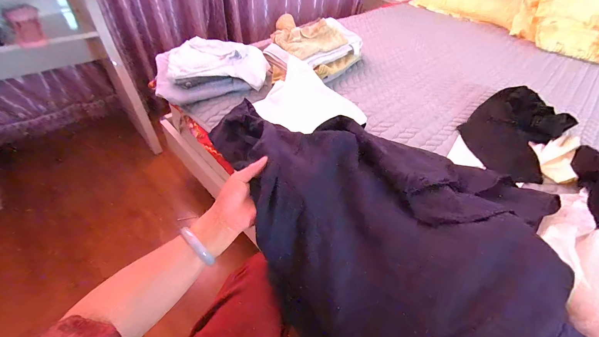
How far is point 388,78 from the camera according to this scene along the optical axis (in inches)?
36.63

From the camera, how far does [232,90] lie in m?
0.773

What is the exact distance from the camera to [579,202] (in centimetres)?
54.1

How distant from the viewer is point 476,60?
1.100m

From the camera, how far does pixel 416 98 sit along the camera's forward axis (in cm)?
85.2

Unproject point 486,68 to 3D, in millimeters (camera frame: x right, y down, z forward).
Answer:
(752, -403, 1054)

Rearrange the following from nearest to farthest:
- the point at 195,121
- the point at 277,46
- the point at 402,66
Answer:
1. the point at 195,121
2. the point at 277,46
3. the point at 402,66

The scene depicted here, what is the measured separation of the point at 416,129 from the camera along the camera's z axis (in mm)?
715

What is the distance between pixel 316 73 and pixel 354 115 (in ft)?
0.755

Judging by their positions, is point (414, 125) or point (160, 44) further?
point (160, 44)

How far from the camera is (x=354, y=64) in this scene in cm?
97.9

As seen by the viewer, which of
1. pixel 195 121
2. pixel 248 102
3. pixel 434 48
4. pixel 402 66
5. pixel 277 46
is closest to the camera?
pixel 248 102

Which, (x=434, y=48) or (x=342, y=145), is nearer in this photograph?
(x=342, y=145)

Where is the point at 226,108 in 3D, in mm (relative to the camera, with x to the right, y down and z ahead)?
(-212, -173, 755)

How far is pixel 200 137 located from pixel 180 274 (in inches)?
18.16

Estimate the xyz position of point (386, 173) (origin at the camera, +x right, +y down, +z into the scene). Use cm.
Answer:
(16.1, 0.9, 48.7)

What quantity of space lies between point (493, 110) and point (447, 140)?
0.220 meters

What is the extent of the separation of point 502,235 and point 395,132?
1.187ft

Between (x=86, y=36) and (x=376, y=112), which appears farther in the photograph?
(x=86, y=36)

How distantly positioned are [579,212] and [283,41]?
0.852 m

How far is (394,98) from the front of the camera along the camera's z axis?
84.0 cm

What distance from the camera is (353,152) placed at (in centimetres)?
48.8

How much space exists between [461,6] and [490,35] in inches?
13.81
